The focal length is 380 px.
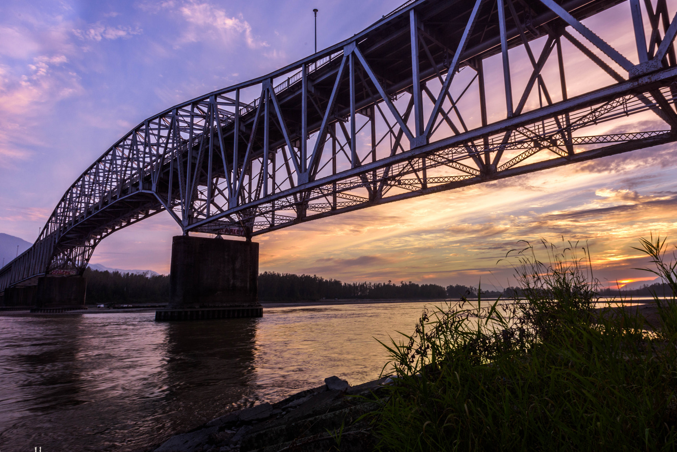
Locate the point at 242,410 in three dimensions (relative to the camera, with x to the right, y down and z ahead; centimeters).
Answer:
(-170, 325, 671)

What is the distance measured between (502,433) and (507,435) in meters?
0.04

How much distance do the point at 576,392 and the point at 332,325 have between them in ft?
99.2

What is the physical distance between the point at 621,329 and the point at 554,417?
162 centimetres

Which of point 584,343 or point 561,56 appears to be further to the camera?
point 561,56

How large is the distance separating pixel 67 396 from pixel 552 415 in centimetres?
1133

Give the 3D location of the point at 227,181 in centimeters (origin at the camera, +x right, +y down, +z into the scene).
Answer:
(-900, -357, 3037)

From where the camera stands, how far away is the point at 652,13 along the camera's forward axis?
13.9m

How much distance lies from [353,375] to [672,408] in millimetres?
9454

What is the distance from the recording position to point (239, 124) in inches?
1316

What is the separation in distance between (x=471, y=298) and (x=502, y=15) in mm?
14020

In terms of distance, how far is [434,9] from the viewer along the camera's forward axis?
18904mm

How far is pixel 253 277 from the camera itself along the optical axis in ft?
123

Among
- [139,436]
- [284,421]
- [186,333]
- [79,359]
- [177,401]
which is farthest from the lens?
[186,333]

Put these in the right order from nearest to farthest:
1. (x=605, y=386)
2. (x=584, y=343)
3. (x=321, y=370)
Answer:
(x=605, y=386) → (x=584, y=343) → (x=321, y=370)

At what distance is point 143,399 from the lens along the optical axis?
917 cm

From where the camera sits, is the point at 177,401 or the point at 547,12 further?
the point at 547,12

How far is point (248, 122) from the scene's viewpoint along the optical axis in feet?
108

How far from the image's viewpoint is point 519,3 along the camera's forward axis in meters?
18.7

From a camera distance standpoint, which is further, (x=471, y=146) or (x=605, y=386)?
(x=471, y=146)

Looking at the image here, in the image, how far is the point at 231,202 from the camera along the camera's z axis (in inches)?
1195

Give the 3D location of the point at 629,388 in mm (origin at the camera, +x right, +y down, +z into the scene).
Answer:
(2082, 1165, 2692)

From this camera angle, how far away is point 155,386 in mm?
10578
